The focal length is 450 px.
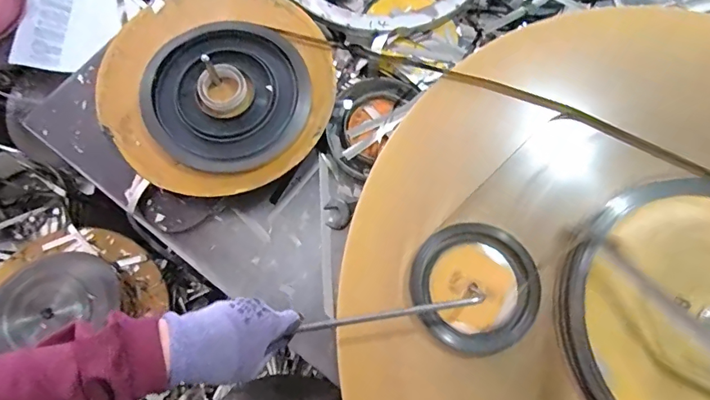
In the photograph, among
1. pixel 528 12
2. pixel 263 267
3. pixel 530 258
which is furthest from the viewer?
pixel 528 12

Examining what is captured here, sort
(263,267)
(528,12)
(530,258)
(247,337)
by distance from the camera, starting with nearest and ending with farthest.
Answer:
(247,337) → (530,258) → (263,267) → (528,12)

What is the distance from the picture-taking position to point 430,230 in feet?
1.722

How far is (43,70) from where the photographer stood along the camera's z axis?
78.3cm

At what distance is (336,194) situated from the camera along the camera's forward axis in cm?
59.1

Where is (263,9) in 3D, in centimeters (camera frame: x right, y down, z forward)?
(-12.3, -25.5, 59.8)

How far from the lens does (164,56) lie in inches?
22.37

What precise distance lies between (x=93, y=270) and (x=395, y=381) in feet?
2.057

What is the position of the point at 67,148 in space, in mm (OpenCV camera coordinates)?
(-390, -70, 605)

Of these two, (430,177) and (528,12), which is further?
(528,12)

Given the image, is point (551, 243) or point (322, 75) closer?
point (551, 243)

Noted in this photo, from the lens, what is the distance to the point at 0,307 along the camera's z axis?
29.59 inches

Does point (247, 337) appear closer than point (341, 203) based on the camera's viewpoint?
Yes

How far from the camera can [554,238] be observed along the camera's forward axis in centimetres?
51.9

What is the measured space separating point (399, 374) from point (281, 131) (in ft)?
1.032

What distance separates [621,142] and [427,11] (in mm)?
308

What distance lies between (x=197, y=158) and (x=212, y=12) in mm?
203

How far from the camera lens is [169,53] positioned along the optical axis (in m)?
0.569

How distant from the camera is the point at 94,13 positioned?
0.863 m

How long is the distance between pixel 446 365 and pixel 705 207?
0.369 m

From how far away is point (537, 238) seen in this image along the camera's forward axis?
0.519 meters

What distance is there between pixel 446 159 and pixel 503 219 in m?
0.099

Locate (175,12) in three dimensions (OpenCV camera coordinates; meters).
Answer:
(-0.238, -0.248, 0.591)
